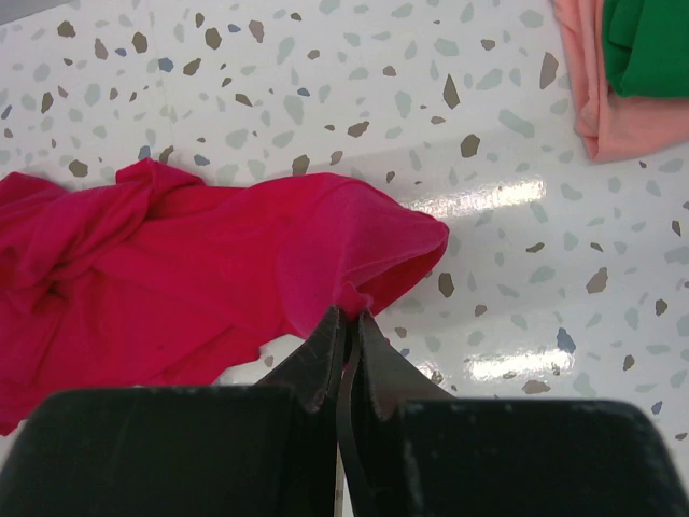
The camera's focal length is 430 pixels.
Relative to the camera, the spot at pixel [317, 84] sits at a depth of 35.4 cm.
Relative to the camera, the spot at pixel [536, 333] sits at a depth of 33.8 cm.
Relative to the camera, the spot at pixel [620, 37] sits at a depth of 27.3 cm.
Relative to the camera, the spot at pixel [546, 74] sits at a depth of 32.4 cm.
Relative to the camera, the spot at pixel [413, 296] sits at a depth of 35.2 cm.
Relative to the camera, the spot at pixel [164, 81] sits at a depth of 37.7 cm.
